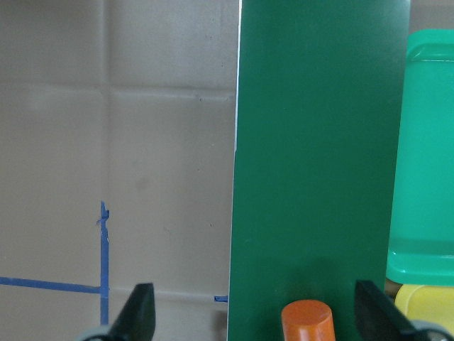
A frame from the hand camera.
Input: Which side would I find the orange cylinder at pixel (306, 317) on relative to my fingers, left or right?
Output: Right
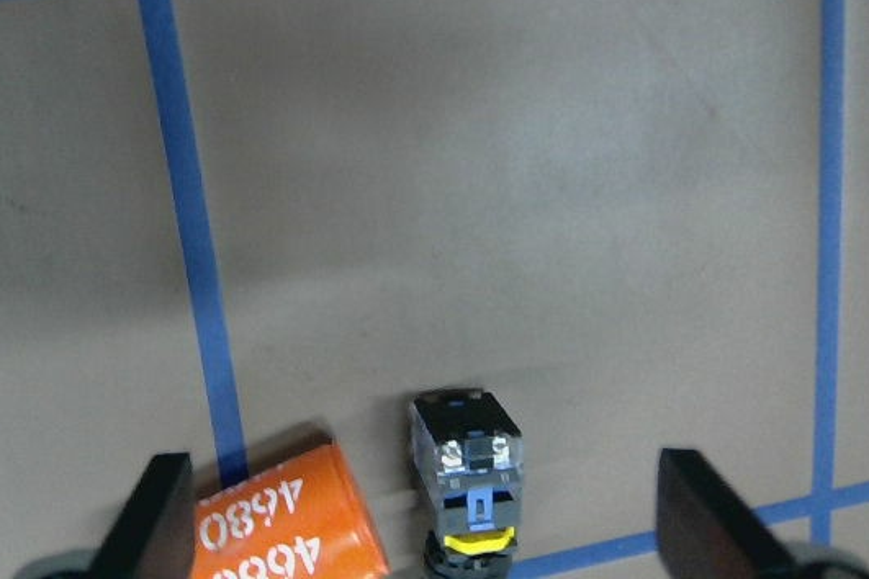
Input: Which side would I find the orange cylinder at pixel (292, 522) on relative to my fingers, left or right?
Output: Left
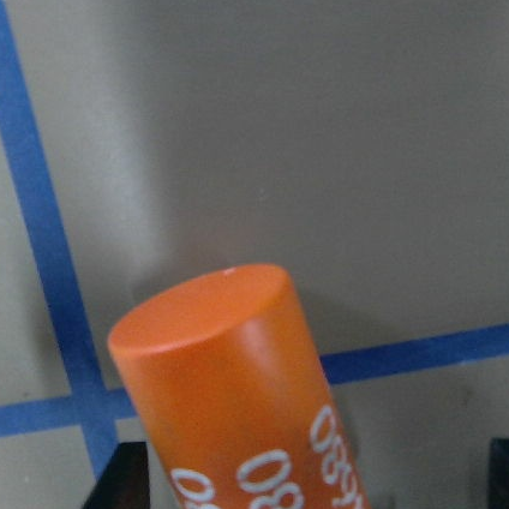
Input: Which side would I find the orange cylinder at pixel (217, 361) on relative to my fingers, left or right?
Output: Left
